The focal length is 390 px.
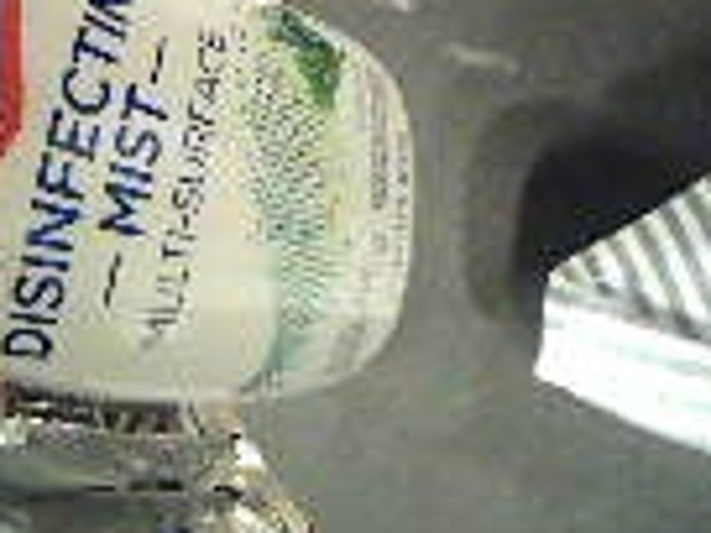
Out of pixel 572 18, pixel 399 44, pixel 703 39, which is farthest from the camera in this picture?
pixel 399 44

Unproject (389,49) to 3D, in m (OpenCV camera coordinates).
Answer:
(0.022, -0.134, 0.223)

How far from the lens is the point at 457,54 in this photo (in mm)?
190

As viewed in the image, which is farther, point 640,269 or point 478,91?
point 478,91

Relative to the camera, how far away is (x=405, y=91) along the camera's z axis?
0.212 metres

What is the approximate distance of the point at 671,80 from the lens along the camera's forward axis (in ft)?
0.397

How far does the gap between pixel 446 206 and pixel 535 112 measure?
62 millimetres

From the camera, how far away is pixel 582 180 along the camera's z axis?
0.490ft

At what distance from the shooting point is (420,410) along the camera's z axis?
0.641ft

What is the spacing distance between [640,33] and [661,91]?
3.0 cm

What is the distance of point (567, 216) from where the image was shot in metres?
0.154

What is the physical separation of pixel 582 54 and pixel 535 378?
143mm

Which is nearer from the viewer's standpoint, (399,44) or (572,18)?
(572,18)

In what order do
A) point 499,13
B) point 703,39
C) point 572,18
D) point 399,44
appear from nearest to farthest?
1. point 703,39
2. point 572,18
3. point 499,13
4. point 399,44

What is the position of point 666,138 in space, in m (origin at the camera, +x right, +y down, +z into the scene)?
(0.123, -0.037, 0.125)

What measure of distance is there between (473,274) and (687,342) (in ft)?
0.304

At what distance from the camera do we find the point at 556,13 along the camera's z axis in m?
0.151

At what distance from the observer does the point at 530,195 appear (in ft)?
0.541

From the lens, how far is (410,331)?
0.201 metres

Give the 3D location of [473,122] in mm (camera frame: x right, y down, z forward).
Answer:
(59, -68, 184)

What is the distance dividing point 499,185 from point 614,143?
54 millimetres

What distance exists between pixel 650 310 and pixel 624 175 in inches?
2.14

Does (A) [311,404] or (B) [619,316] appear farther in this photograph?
(A) [311,404]
